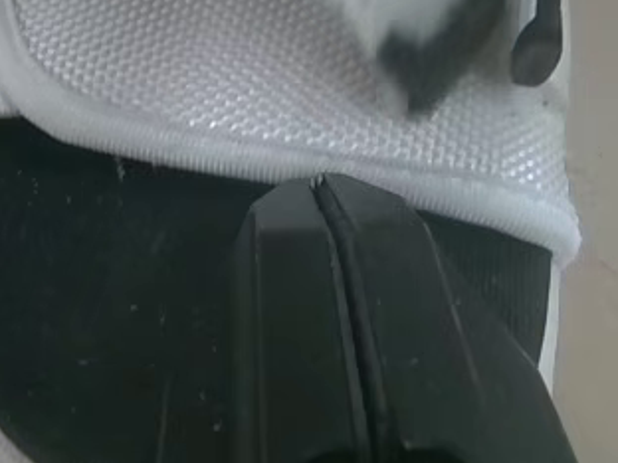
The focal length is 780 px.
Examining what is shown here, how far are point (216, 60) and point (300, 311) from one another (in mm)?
51

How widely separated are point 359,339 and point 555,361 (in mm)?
67

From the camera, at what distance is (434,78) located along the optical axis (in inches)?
3.96

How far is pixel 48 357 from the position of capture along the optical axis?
0.10m

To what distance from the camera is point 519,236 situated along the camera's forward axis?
0.10 metres

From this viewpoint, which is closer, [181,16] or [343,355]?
[343,355]

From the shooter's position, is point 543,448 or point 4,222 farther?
point 4,222

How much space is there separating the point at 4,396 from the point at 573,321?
0.273 feet

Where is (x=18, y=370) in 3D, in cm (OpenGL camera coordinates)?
(-3.7, -1.8, -9.9)

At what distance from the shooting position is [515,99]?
10.4 centimetres

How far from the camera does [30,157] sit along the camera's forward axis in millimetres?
107

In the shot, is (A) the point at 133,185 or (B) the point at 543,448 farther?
(A) the point at 133,185

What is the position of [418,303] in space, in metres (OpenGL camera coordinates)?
(0.009, -0.006, -0.066)

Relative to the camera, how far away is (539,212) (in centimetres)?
10.5

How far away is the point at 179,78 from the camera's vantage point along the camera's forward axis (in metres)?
0.10

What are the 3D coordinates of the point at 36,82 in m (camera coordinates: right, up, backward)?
(-0.038, 0.021, -0.106)

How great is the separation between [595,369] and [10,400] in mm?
84

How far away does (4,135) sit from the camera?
0.11 metres

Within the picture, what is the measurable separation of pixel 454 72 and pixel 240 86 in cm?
2.8

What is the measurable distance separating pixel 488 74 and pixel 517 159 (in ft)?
0.04

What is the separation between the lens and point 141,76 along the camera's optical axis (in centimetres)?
10.4
